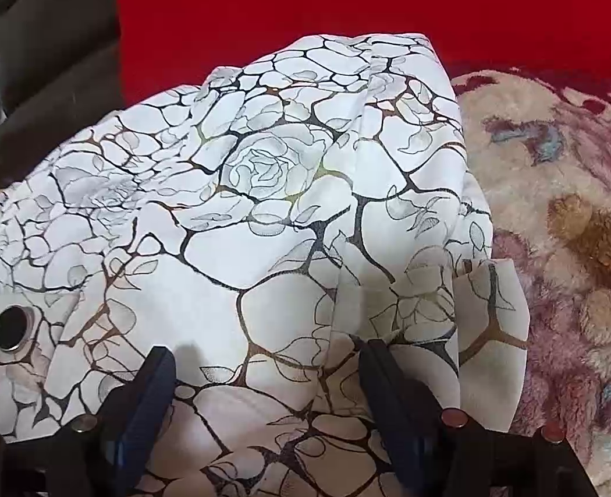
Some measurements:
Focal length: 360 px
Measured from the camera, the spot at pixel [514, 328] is one hundred seven millimetres away.
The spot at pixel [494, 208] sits one hundred sixty-two millimetres from the camera.
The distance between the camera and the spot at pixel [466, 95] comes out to two hundred twenty-six millimetres.
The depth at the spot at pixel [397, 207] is one hundred thirty-eight millimetres.
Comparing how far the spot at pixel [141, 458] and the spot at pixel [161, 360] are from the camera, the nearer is the spot at pixel [141, 458].
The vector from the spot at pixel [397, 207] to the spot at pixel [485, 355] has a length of sixty-five millimetres.
